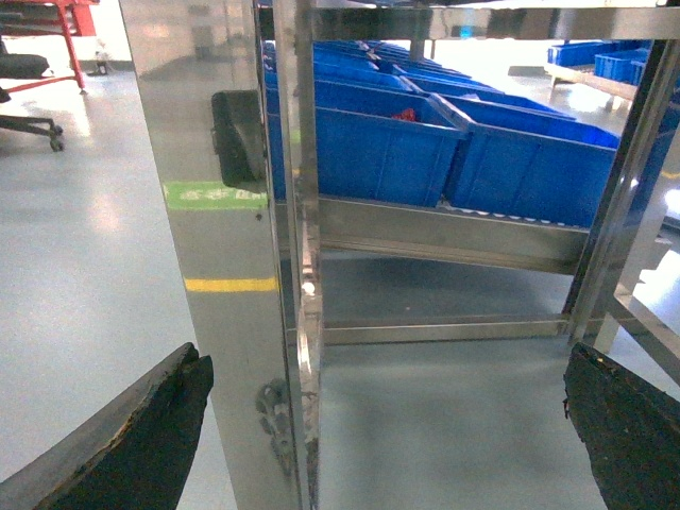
Operator: For this image, determine the depth of the spot at 646,204. (Unit: centimeters)
Robot: 70.8
Operator: Distance from camera: which is greater, the spot at 353,478 or the spot at 396,101?
Robot: spot at 396,101
Operator: I'm trying to figure out if the spot at 118,458 or the spot at 477,133 is closer to the camera. Which?
Robot: spot at 118,458
Operator: The spot at 122,418 further away than the spot at 364,188? (yes/no)
Robot: No
Operator: How long would a straight line from the spot at 353,478 to the spot at 122,418 be in centimeters?
Robot: 67.9
